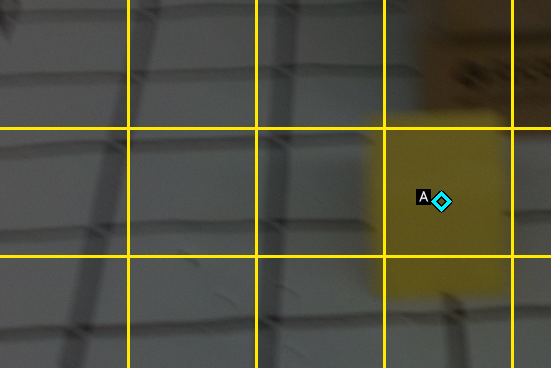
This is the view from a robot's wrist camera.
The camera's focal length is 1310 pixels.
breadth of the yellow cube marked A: 4 centimetres
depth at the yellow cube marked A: 35 centimetres
